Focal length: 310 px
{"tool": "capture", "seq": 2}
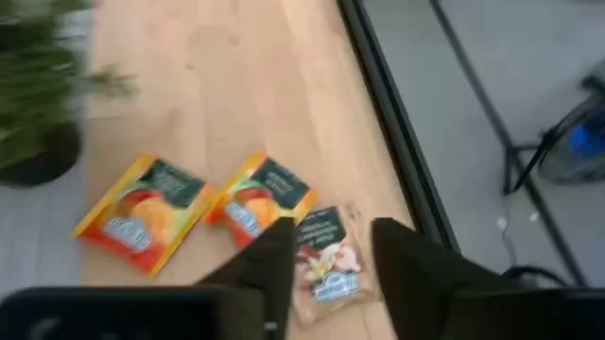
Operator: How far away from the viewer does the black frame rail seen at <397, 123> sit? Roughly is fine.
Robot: 11 in from the camera.
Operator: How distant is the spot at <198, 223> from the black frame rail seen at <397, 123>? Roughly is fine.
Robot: About 8 in.
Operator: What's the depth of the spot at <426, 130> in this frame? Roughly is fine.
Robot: The camera is 56 in from the spot at <426, 130>.
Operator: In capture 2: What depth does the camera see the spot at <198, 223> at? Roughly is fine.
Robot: About 9 in.
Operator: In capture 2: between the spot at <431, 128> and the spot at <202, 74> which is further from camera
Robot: The spot at <431, 128> is the farther one.
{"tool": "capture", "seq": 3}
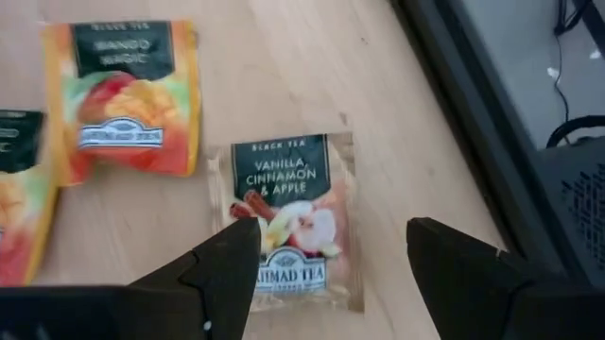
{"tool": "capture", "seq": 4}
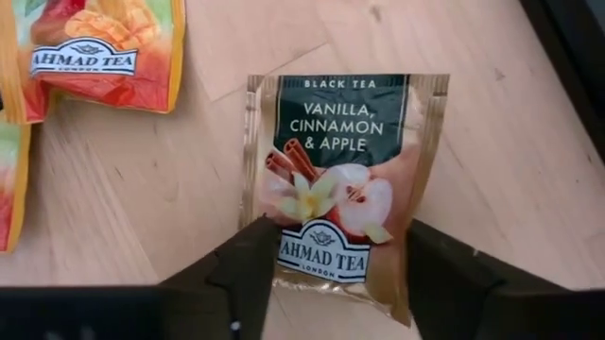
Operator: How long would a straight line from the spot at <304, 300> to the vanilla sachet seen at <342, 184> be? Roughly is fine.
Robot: That's roughly 2 in.
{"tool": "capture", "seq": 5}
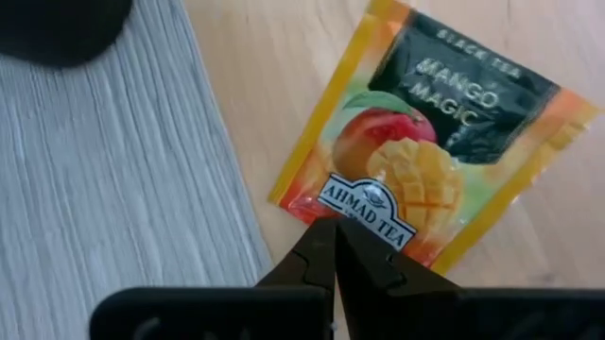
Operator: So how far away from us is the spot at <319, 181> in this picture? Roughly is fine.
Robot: It's roughly 4 in from the lens.
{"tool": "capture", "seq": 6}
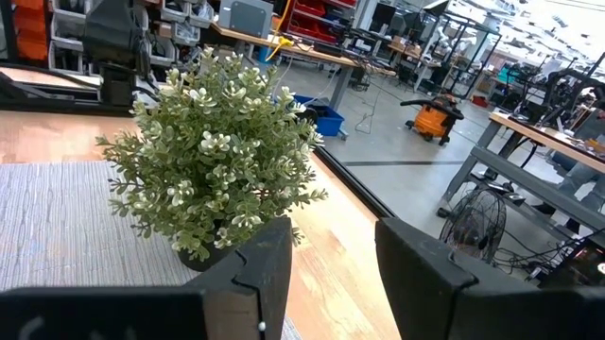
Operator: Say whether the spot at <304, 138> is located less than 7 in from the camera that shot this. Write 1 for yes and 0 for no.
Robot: 0
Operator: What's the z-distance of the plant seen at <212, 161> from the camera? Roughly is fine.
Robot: 9 in.
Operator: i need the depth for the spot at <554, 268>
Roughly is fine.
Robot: The spot at <554, 268> sits about 77 in away.
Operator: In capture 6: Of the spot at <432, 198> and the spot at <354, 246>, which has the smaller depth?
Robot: The spot at <354, 246> is nearer the lens.
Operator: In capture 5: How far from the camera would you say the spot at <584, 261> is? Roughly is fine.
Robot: It's 3 in away.
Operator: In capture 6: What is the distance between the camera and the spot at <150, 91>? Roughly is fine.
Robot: It's 23 in away.
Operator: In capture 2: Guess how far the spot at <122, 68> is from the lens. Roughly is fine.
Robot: Close to 11 in.
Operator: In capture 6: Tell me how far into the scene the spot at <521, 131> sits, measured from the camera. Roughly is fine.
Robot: Roughly 86 in from the viewpoint.
